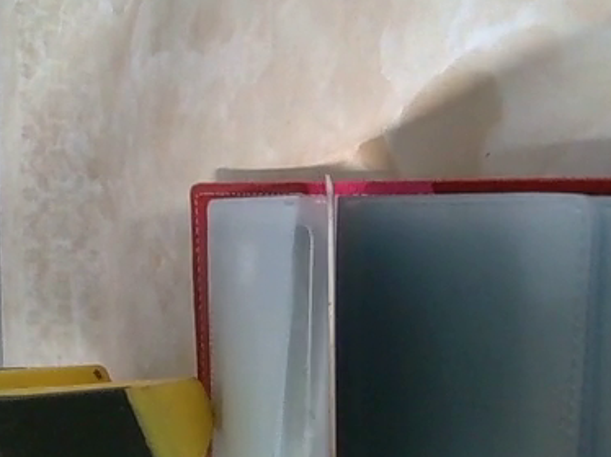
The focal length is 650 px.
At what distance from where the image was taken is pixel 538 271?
8.3 centimetres

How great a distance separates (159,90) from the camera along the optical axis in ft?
0.804

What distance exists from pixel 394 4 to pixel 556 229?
0.236 ft

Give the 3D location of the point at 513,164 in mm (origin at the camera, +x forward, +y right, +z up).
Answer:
(108, 35, 11)

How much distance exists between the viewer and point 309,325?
13.6 cm

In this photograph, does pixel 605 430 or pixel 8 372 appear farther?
pixel 8 372

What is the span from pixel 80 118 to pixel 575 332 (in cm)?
30.5

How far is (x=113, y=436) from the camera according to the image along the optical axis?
14.9cm

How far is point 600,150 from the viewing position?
9.5cm

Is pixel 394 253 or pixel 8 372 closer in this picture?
pixel 394 253

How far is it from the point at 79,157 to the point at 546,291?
30.1cm

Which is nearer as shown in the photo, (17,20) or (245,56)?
(245,56)

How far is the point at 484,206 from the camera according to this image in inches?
3.62

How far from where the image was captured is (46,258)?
40.4cm

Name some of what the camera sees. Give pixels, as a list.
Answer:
- single thin card (332, 341)

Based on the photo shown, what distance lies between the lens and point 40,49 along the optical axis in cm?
41.4

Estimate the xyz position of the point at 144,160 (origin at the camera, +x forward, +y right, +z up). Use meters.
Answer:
(0.259, -0.063, 0.026)

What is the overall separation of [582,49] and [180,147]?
155 millimetres
